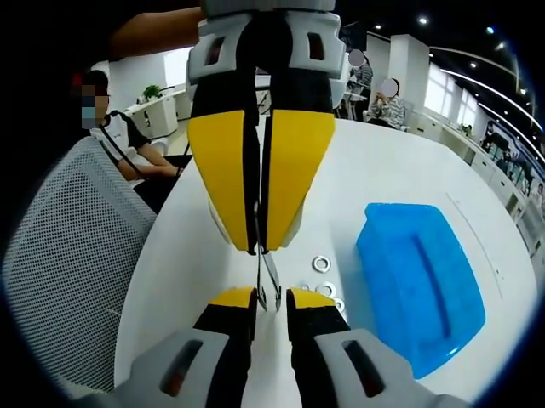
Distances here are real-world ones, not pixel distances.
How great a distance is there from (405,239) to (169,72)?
16.599ft

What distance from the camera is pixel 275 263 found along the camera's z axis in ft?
0.57

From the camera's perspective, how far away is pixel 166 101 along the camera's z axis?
2.36 meters

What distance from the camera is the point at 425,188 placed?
28.6cm

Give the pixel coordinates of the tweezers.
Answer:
(272, 271)

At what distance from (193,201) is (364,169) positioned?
0.31 meters

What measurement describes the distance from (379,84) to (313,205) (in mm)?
2140

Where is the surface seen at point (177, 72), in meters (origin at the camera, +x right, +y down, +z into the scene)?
(-2.318, -3.253, 2.940)

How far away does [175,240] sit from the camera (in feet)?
0.62

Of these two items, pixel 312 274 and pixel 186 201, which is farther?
pixel 186 201

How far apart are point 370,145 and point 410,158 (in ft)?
0.44

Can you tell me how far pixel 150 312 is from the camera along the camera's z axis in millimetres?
122

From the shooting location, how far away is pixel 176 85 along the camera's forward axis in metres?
3.10

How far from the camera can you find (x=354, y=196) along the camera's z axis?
256 mm

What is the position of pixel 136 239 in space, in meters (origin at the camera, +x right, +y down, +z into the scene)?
(-0.185, 0.043, 0.188)

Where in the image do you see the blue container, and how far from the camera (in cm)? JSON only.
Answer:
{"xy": [417, 273], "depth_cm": 15.1}

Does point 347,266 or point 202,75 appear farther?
point 347,266

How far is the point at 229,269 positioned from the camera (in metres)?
0.17

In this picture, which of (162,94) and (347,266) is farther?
(162,94)
